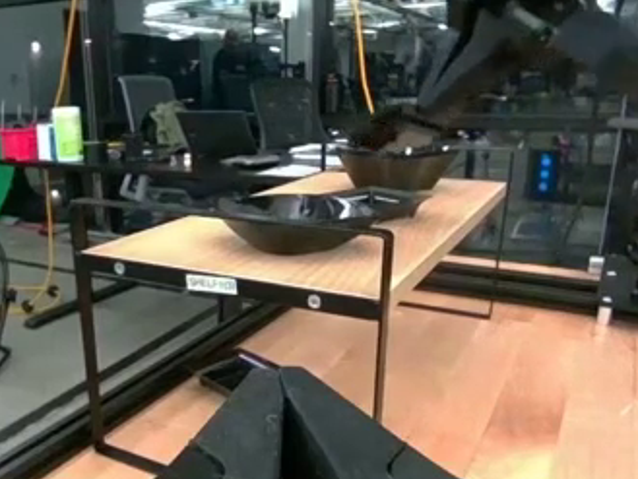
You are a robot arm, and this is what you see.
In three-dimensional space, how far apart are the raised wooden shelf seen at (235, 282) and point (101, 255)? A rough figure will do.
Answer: about 10 centimetres
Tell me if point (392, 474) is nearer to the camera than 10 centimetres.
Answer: yes
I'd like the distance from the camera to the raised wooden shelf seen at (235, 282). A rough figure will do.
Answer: about 34 centimetres
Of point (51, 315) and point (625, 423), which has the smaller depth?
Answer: point (625, 423)
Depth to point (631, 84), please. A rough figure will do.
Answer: about 39 centimetres
